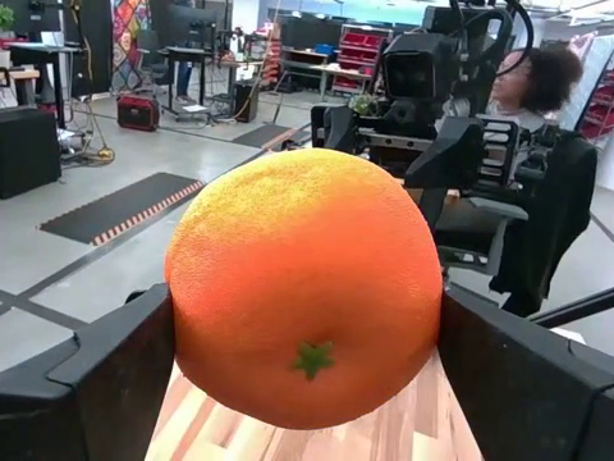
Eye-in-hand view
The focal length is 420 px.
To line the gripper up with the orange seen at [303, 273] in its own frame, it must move 1.7 centimeters up.
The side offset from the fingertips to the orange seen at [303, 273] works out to 0.4 centimeters to the left.
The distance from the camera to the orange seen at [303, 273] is 9.0 centimeters.
